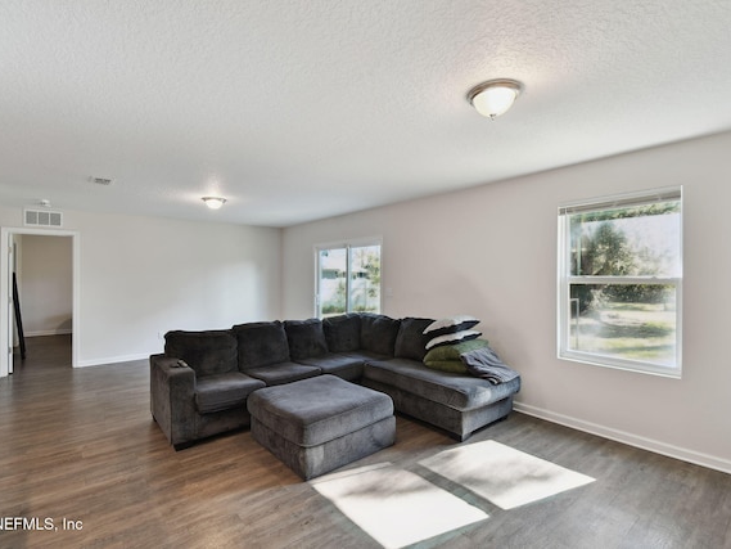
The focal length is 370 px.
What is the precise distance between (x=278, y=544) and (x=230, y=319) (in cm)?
581

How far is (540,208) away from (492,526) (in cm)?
282

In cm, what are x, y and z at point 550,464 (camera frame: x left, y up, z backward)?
(-136, -140, -276)

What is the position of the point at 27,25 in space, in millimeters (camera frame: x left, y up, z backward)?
(1374, 1012, -1434)

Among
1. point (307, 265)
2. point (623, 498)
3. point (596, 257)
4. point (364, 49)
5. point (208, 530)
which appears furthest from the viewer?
point (307, 265)

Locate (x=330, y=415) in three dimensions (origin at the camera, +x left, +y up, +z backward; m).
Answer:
(0.25, -1.01, -2.61)

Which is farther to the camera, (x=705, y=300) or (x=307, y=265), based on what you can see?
(x=307, y=265)

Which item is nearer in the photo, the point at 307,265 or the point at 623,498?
the point at 623,498

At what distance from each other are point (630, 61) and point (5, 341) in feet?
23.9

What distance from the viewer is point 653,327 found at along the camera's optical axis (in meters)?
3.10

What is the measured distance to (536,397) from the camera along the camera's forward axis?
12.2ft

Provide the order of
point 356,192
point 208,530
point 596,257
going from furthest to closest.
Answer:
1. point 356,192
2. point 596,257
3. point 208,530

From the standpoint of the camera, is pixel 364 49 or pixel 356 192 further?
pixel 356 192

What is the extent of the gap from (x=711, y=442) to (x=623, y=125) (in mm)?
2374

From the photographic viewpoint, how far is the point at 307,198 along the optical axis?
4856 millimetres

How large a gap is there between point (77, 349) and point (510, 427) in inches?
241

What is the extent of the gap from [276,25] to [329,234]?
5069mm

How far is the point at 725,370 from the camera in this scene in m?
2.73

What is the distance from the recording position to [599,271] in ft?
11.2

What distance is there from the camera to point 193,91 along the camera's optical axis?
6.59ft

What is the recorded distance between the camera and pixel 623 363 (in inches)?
128

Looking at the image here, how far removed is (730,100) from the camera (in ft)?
7.30

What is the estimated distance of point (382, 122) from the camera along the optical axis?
8.15 feet
